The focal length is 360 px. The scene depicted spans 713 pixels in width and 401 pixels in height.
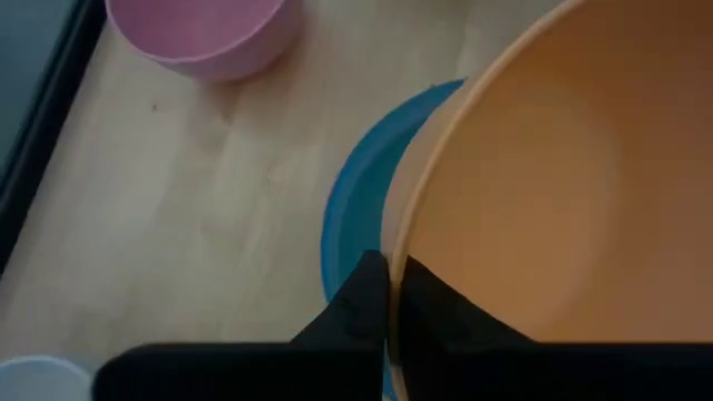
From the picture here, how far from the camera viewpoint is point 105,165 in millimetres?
318

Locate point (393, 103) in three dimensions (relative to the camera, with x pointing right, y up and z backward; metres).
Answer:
(0.027, 0.080, -0.284)

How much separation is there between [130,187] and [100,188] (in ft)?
0.100

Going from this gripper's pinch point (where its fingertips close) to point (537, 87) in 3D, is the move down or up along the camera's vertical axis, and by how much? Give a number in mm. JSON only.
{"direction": "up", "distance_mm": 58}

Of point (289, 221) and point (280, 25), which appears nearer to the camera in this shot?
point (280, 25)

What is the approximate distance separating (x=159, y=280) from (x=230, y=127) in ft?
0.450

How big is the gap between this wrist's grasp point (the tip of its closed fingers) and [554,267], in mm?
77

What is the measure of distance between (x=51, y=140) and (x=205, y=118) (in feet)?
0.497

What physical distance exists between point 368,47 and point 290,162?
0.115m

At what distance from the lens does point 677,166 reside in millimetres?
134

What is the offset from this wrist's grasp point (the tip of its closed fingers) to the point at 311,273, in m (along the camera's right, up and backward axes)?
(-0.046, -0.033, -0.160)

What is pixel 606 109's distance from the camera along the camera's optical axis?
0.424ft

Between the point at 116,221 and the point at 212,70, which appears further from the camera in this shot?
the point at 116,221

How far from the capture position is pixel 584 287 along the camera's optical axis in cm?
14.4

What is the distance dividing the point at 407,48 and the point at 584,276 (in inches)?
8.65

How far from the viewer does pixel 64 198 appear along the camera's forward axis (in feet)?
1.046

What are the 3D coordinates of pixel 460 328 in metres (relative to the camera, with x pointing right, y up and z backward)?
(0.017, -0.021, -0.062)

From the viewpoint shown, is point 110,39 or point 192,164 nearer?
point 192,164

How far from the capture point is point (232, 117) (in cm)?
30.6

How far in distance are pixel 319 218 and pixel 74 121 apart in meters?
0.258

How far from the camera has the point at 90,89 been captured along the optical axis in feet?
1.105

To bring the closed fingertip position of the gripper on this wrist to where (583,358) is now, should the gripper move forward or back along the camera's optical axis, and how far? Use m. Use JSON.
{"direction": "back", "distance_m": 0.074}

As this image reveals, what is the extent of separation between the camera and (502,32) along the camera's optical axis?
280 mm

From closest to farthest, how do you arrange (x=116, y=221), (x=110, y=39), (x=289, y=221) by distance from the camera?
(x=289, y=221) < (x=116, y=221) < (x=110, y=39)

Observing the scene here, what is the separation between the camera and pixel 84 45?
337 mm

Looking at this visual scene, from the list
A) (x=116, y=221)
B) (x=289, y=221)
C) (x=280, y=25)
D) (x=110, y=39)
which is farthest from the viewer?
(x=110, y=39)

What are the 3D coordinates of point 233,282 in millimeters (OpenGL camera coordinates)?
(-97, -61, -278)
